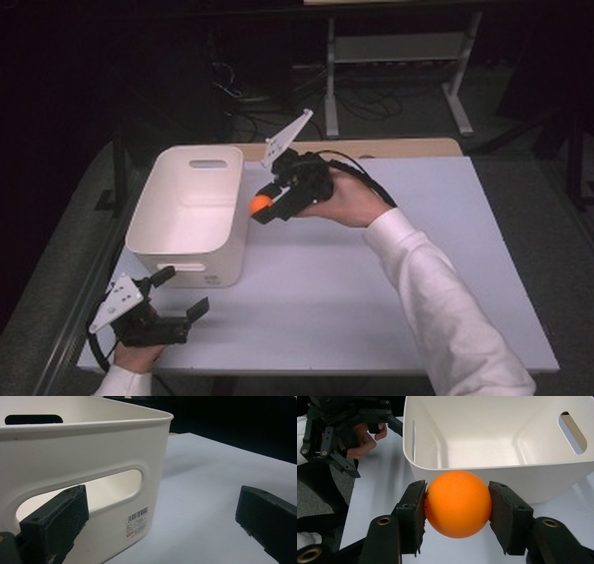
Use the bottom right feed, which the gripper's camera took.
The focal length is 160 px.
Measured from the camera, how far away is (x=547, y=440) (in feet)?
1.044

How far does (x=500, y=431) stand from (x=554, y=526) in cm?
33.8

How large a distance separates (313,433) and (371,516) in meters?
0.157

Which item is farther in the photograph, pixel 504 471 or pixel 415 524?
pixel 504 471

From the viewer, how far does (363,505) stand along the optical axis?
30.4 cm

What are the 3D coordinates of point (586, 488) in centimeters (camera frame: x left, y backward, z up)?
(-27.6, -32.8, -1.6)

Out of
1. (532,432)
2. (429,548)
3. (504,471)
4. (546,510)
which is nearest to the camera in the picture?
(504,471)

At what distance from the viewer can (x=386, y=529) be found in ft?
0.203

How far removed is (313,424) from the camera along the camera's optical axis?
0.711 feet

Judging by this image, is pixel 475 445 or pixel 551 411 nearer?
pixel 551 411

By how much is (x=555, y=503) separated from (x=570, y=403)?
17.2cm

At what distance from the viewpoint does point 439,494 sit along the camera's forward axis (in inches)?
3.47

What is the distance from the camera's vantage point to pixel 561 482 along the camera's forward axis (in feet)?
0.745

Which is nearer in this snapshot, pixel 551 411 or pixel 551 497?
pixel 551 497

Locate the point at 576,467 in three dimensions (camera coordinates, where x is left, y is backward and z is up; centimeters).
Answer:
(-15.1, -19.2, 1.4)

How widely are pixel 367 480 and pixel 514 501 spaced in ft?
1.051

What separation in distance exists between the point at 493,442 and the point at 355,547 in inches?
14.40

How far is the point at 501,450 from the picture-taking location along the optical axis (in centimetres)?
37.0

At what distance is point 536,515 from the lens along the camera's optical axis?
0.299m

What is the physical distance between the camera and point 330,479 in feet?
1.404

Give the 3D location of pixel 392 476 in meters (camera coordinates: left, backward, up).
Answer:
(0.110, -0.337, 0.008)

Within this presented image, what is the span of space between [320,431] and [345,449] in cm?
7.0

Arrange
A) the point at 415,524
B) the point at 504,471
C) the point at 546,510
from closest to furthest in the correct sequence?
the point at 415,524 → the point at 504,471 → the point at 546,510
